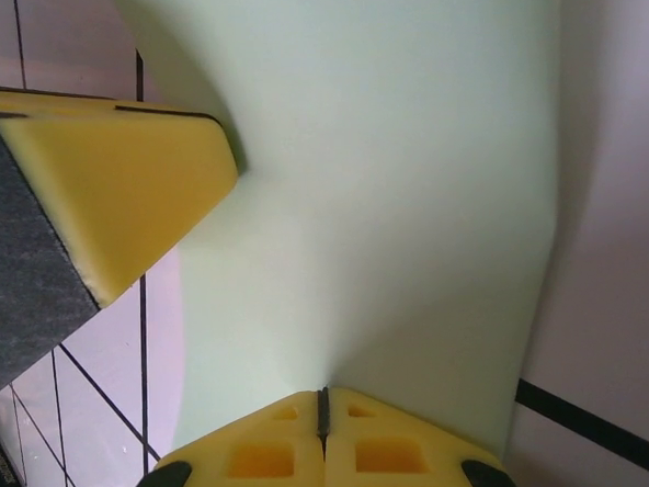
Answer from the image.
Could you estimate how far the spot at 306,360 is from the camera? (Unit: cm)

9.8 cm

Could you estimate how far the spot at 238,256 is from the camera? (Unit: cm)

10.8 cm

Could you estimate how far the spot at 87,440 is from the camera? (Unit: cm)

21.9 cm

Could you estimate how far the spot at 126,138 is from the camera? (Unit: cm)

7.6 cm

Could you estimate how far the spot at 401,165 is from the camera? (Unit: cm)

7.4 cm

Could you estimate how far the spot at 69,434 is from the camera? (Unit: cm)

23.8 cm

